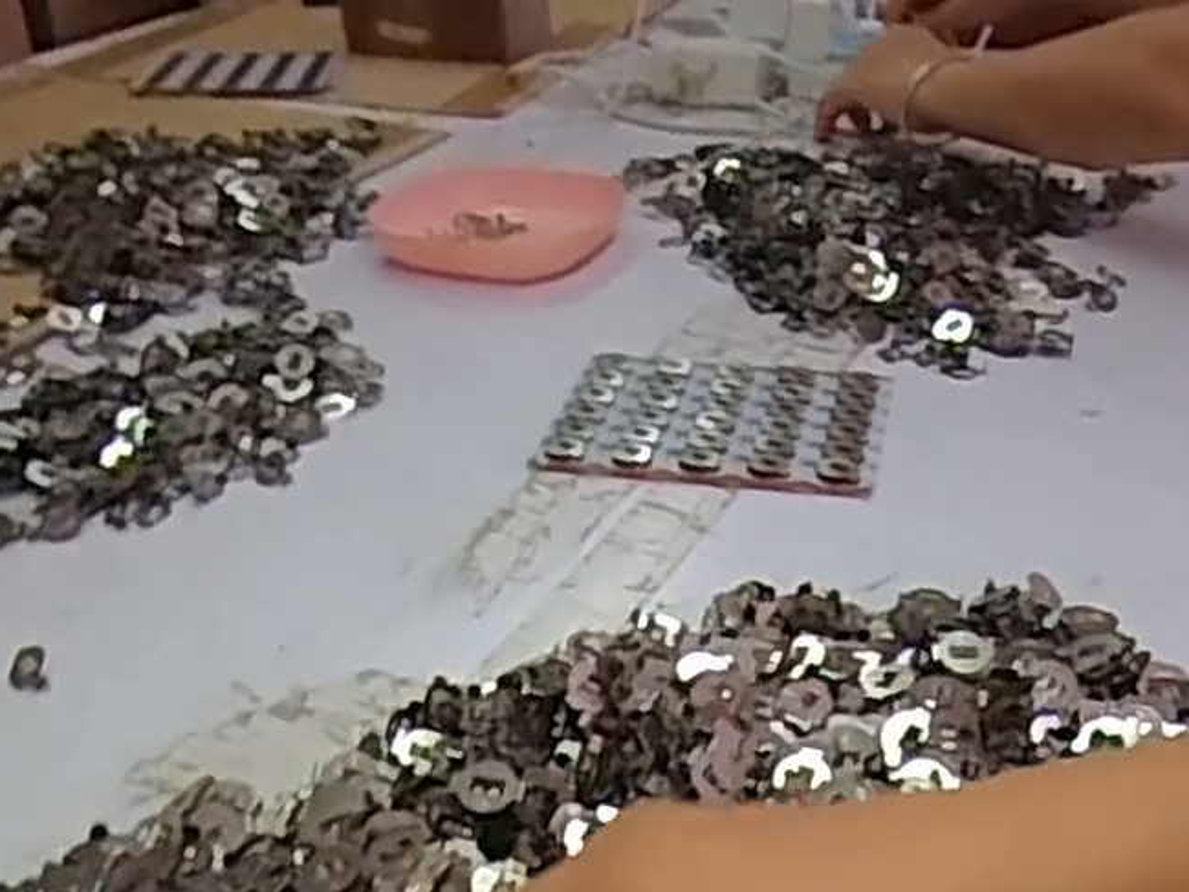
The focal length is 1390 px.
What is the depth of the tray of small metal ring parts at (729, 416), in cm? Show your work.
Endpoints: (559, 411), (881, 436)
True size ≈ 14.9 cm
Size in pixels = √((881 - 559)² + (436 - 411)²) = 323 px
Distance = focal length · true size / size in pixels = 1390 · 14.9 / 323 = 64.1 cm
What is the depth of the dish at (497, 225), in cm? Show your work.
Endpoints: (369, 225), (620, 225)
True size ≈ 15.1 cm
Size in pixels = 620 - 369 = 251 px
Distance = focal length · true size / size in pixels = 1390 · 15.1 / 251 = 83.6 cm
